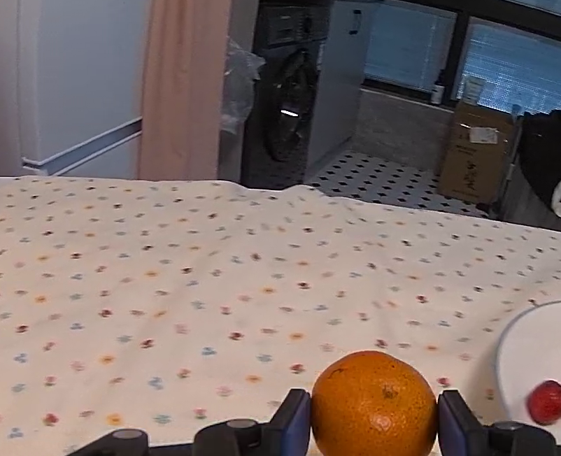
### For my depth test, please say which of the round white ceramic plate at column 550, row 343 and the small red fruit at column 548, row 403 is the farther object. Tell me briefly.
The round white ceramic plate sits farther back.

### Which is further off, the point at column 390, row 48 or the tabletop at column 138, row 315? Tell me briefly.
The point at column 390, row 48 is the more distant one.

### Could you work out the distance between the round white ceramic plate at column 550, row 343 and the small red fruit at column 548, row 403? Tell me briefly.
Around 0.05 metres, point to point.

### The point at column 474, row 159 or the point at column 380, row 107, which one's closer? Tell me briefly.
the point at column 474, row 159

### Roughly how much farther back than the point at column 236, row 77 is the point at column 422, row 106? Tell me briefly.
The point at column 422, row 106 sits 1.17 metres further back.

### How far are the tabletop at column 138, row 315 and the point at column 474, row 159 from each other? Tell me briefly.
approx 2.27 metres

